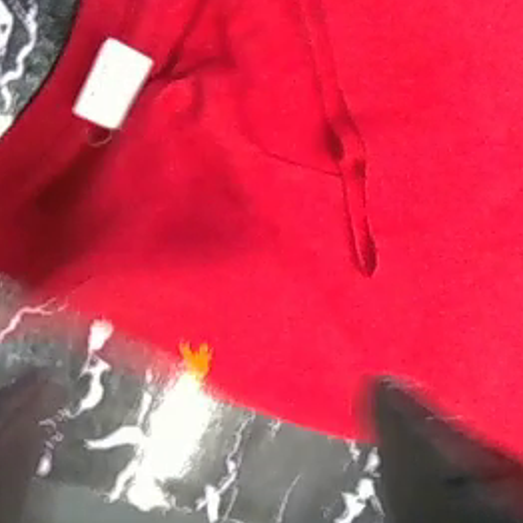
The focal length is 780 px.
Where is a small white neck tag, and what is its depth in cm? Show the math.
Position in the image: (120, 70)
Opposite edges: (94, 122), (131, 49)
Size in the image = √((131 − 94)² + (122 − 49)²) = 82 px
Real size ≈ 2.7 cm
Depth = focal length × real size / size in the image = 780 × 2.7 / 82 = 25.7 cm
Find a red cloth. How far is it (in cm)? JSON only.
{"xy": [488, 128], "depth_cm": 33.4}
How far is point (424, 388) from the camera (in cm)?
35.8
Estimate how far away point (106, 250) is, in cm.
27.3
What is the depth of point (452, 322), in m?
0.354
